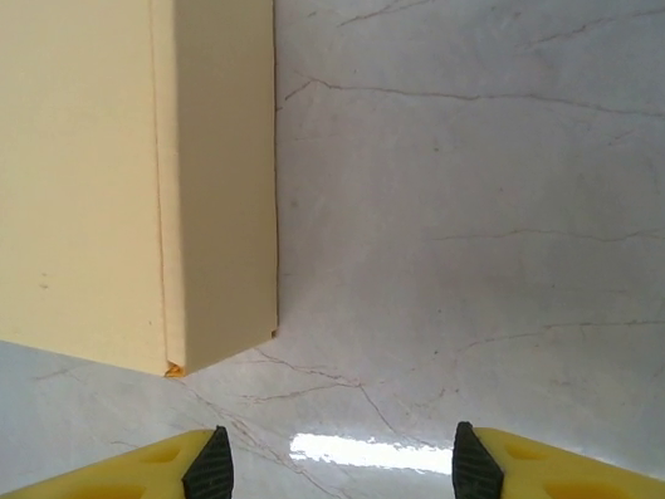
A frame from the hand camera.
depth at the spot at (x=400, y=81): 5.0 inches
range the spot at (x=118, y=274) to the spot at (x=400, y=81): 3.3 inches
proximity winner the spot at (x=578, y=312) vs the spot at (x=346, y=88): The spot at (x=578, y=312)
distance from the spot at (x=346, y=88) to the spot at (x=435, y=6): 1.2 inches
distance from camera to the spot at (x=643, y=229): 4.1 inches
camera depth of the spot at (x=257, y=29): 5.3 inches
direct distance the spot at (x=643, y=229)–the spot at (x=257, y=29): 4.2 inches
